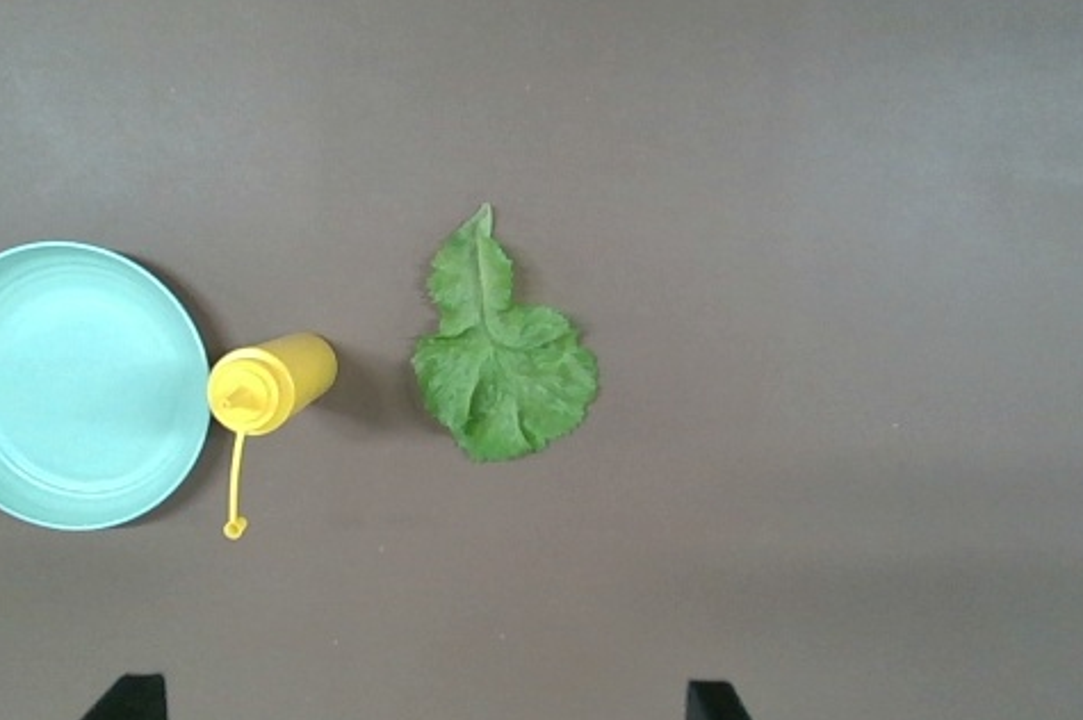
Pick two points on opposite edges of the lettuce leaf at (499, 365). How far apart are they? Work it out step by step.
Real size ≈ 14.3 cm
Edge pixels: (431, 268), (551, 440)
Size in pixels = √((551 − 431)² + (440 − 268)²) = 210 px
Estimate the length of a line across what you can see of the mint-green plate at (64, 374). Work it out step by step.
Real size ≈ 19.8 cm
Edge pixels: (66, 242), (66, 529)
Size in pixels = 529 − 242 = 287 px
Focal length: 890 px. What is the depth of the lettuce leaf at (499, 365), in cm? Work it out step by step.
Depth = focal length × real size ÷ size in pixels = 890 × 14.3 ÷ 210 = 60.6 cm
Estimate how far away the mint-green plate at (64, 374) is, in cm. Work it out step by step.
Depth = focal length × real size ÷ size in pixels = 890 × 19.8 ÷ 287 = 61.4 cm
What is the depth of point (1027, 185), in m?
0.583
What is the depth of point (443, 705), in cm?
64.8
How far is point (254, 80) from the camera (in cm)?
58.6
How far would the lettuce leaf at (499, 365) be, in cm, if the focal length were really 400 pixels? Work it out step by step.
Depth = focal length × real size ÷ size in pixels = 400 × 14.3 ÷ 210 = 27.2 cm
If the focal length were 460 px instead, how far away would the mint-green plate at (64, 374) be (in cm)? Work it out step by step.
Depth = focal length × real size ÷ size in pixels = 460 × 19.8 ÷ 287 = 31.7 cm
